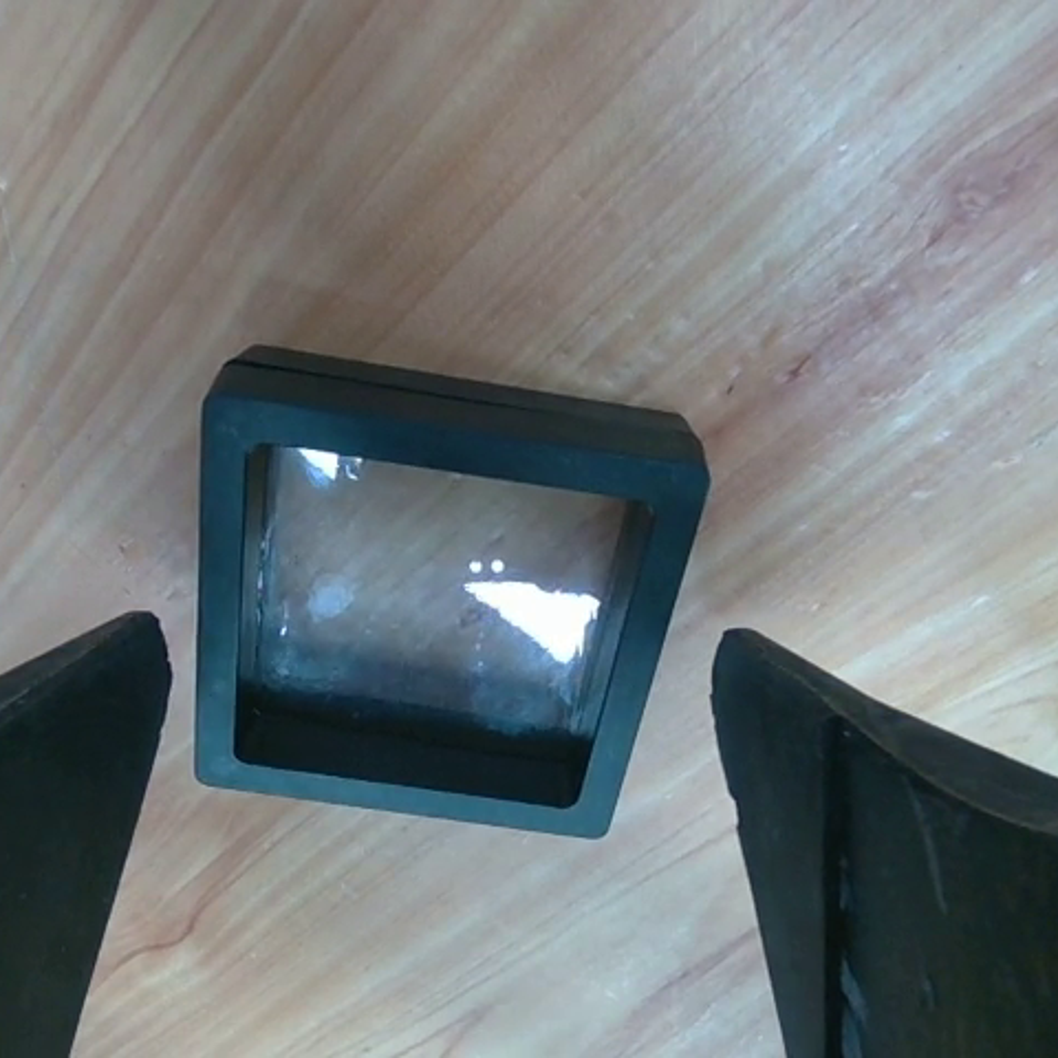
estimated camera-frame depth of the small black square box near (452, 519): 15.4 cm
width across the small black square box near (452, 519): 6.8 cm
